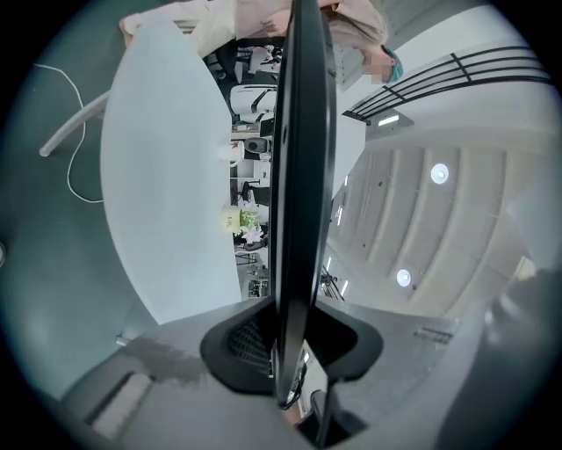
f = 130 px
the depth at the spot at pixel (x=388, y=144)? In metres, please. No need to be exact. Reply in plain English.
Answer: The depth is 3.5 meters.
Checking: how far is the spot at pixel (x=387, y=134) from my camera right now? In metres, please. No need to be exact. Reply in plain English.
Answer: Somewhere near 3.1 meters.
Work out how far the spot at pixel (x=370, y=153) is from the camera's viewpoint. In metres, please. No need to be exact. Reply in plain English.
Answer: I'd say 4.9 meters.
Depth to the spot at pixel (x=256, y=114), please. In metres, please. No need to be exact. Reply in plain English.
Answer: 2.0 meters from the camera.
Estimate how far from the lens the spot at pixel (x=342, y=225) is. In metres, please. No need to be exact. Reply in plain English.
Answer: Close to 6.8 meters.
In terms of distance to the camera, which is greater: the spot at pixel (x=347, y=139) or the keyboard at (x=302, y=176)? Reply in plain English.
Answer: I think the spot at pixel (x=347, y=139).
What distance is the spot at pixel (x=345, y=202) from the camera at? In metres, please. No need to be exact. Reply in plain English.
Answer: Maybe 6.7 meters.
